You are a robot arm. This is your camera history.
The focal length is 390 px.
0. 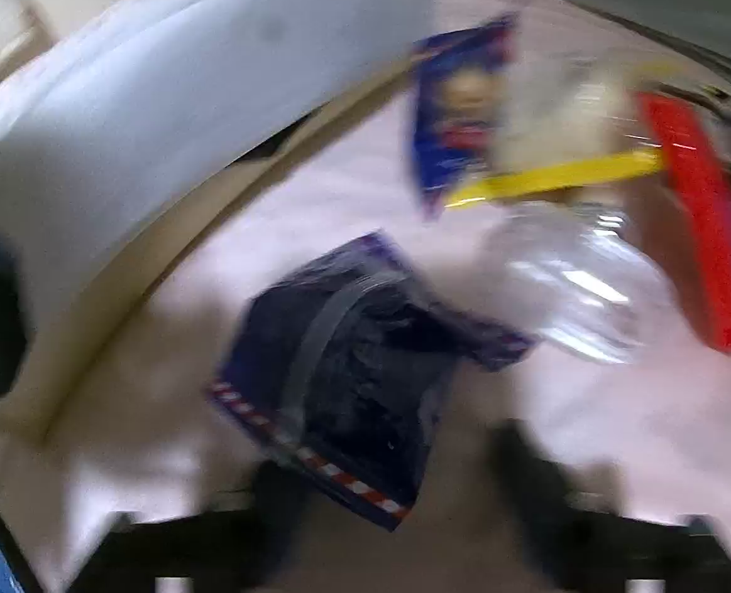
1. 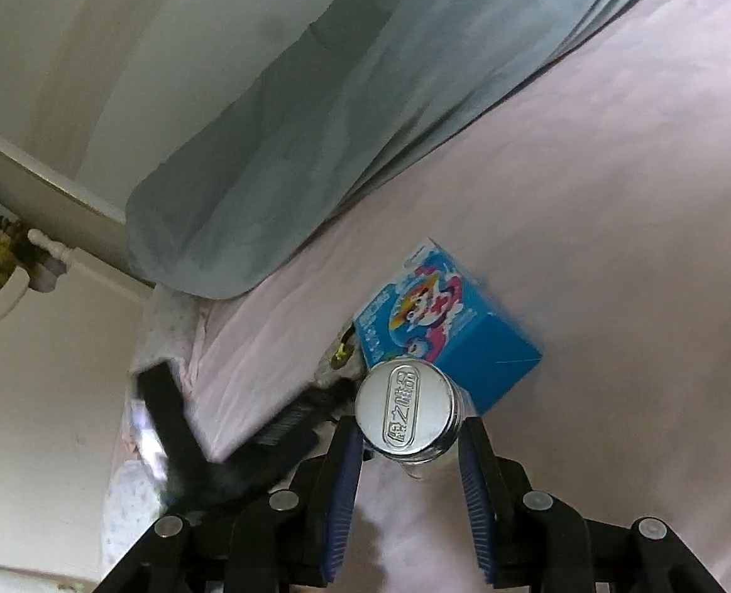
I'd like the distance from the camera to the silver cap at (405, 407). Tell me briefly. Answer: The depth of the silver cap at (405, 407) is 112 mm.
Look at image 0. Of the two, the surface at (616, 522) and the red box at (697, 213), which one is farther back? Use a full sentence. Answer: Between the surface at (616, 522) and the red box at (697, 213), the object deeper in the scene is the red box at (697, 213).
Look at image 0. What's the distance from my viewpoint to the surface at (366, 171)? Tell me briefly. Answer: The scene depth at the surface at (366, 171) is 173 mm.
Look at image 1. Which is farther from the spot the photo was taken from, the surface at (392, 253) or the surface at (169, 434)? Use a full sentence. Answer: Of the surface at (392, 253) and the surface at (169, 434), the more remote from the camera is the surface at (392, 253).
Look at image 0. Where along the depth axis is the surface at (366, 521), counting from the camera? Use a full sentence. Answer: Seen from the camera, the surface at (366, 521) lies at a depth of 94 mm.
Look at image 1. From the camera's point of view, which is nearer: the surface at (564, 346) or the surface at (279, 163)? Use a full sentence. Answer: The surface at (564, 346) and the surface at (279, 163) differ in depth, and the closer of them is the surface at (564, 346).
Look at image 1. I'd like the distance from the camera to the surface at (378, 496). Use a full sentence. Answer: The camera is separated from the surface at (378, 496) by 260 mm.
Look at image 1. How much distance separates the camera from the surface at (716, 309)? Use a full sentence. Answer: From the look of it, the surface at (716, 309) is 138 mm from the camera.
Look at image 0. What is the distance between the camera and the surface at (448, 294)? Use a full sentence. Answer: Relative to the camera, the surface at (448, 294) sits at a depth of 130 mm.
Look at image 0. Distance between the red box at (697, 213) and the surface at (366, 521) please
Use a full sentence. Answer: Going straight from the red box at (697, 213) to the surface at (366, 521) covers 143 mm.
